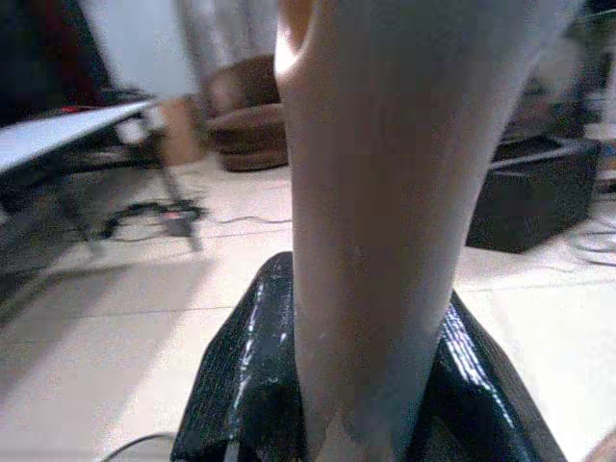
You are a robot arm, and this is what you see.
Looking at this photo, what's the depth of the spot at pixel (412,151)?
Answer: around 2.1 inches
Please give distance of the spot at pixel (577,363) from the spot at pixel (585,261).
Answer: around 14.8 inches
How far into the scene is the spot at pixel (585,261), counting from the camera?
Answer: around 45.2 inches
